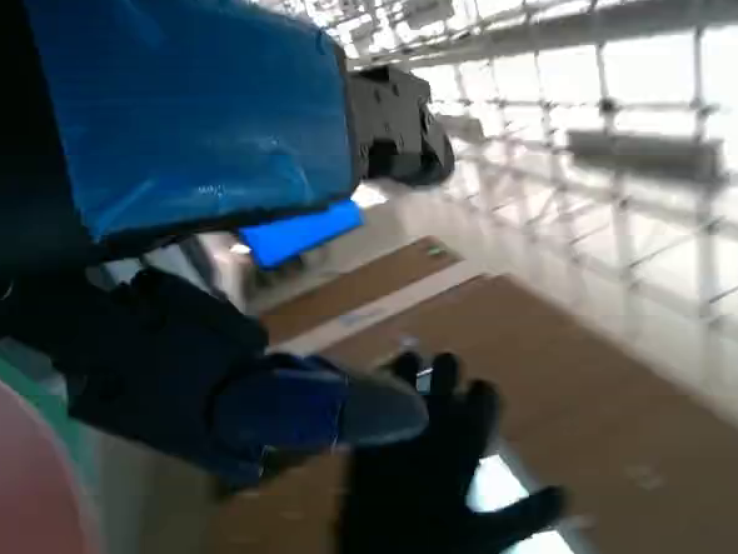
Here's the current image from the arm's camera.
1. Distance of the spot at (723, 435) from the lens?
The spot at (723, 435) sits about 208.1 cm away.
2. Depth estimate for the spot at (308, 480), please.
I'd estimate 240.1 cm.
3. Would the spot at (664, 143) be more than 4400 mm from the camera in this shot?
nope
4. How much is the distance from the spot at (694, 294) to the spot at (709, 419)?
Around 88.9 cm, point to point.
